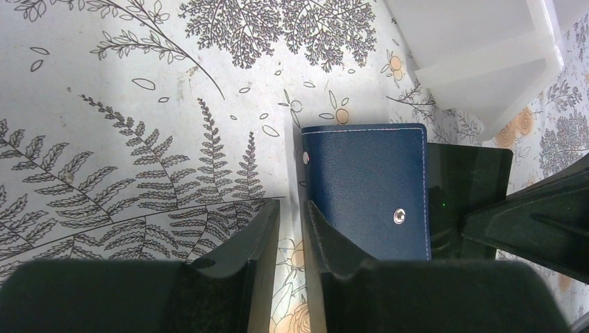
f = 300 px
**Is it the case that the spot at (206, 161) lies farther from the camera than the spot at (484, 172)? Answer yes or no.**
no

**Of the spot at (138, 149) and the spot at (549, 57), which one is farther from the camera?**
the spot at (549, 57)

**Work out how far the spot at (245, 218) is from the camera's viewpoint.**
approx. 0.144 m

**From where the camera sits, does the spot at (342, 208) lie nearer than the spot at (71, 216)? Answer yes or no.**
no

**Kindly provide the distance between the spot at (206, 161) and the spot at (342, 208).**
approx. 0.070 m

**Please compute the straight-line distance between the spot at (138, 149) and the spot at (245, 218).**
approx. 0.056 m

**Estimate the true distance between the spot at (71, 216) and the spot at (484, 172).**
approx. 0.202 m

